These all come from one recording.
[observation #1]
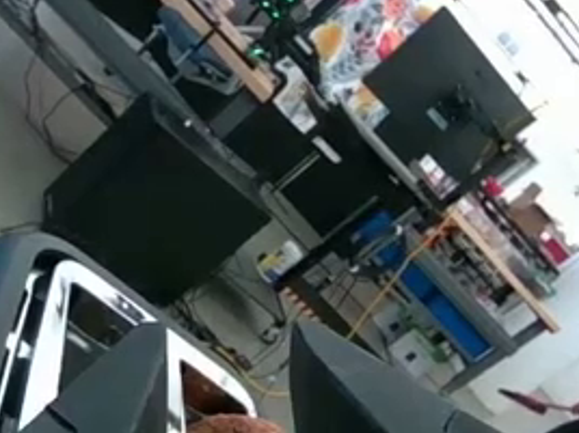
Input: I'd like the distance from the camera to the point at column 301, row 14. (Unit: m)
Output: The depth is 2.58 m.
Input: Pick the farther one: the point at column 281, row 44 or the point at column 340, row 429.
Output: The point at column 281, row 44 is the more distant one.
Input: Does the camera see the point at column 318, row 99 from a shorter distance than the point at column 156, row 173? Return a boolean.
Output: False
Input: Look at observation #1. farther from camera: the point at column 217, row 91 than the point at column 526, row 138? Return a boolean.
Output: False
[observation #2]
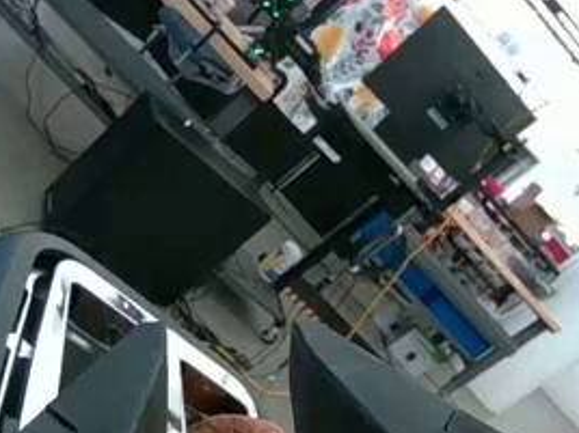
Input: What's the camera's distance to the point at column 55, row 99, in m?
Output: I'd say 3.11 m.
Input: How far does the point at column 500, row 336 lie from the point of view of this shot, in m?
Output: About 4.25 m.
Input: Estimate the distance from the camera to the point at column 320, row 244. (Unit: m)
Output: Looks like 3.28 m.
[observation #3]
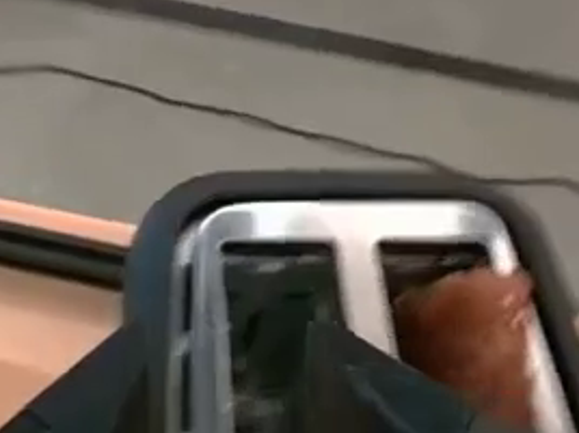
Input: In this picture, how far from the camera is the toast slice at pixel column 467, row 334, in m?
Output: It's about 0.19 m away.
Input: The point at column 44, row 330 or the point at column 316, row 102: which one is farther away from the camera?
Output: It's the point at column 316, row 102.
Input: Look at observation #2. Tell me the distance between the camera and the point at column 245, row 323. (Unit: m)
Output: The depth is 3.09 m.
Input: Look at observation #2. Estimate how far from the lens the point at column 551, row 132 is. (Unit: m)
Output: Approximately 3.93 m.
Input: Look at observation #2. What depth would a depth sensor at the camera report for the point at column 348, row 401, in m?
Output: Somewhere near 0.08 m.
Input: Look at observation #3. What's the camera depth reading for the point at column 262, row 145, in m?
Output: Approximately 1.49 m.
